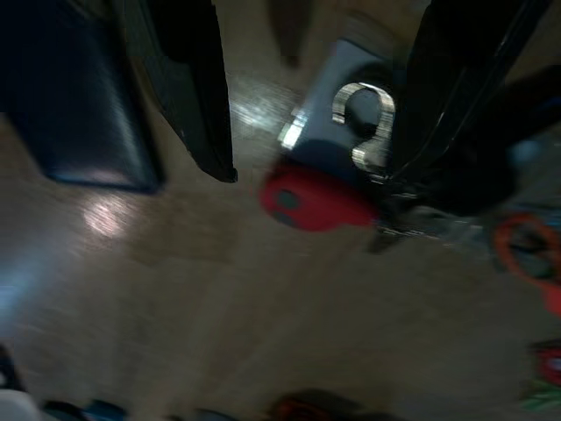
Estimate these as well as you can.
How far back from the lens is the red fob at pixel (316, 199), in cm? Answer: 15.2 centimeters
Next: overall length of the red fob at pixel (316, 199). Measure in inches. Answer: 2.0 inches
